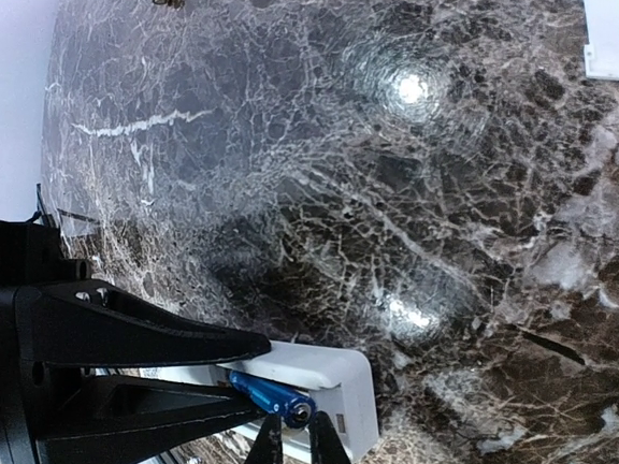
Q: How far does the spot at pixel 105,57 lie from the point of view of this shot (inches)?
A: 9.4 in
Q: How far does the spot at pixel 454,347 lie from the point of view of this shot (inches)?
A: 3.5 in
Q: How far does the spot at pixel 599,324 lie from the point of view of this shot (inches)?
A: 2.5 in
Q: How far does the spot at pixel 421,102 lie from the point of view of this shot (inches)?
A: 3.4 in
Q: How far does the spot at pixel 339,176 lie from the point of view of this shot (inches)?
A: 4.2 in
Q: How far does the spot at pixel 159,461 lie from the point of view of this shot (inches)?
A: 10.5 in
